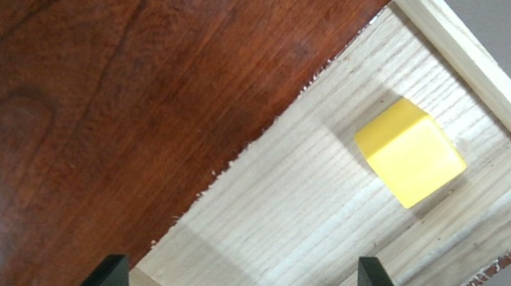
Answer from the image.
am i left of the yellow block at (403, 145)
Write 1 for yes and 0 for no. 1
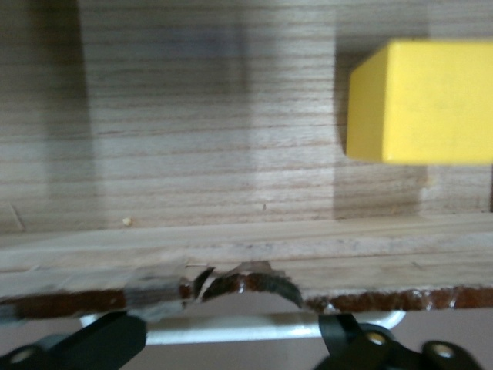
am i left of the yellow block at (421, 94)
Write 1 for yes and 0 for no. 1
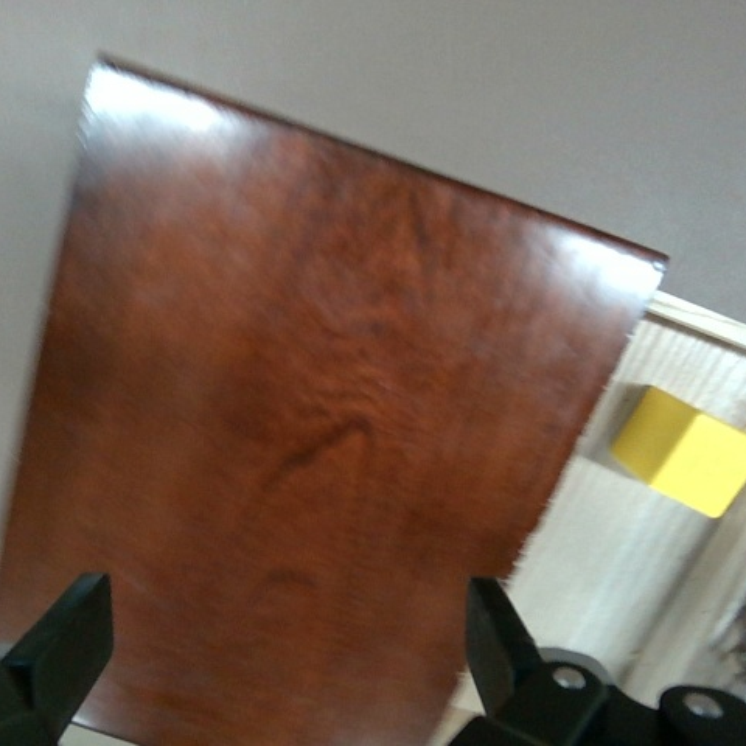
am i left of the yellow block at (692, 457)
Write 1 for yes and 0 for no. 1
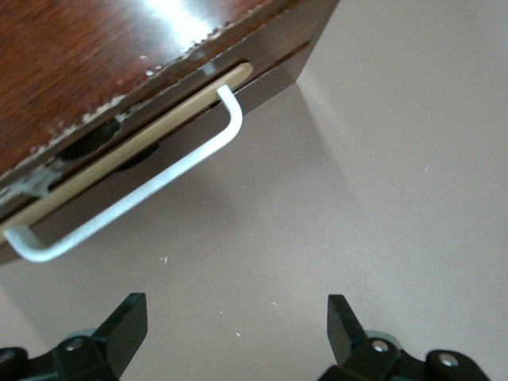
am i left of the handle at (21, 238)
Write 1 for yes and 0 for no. 0
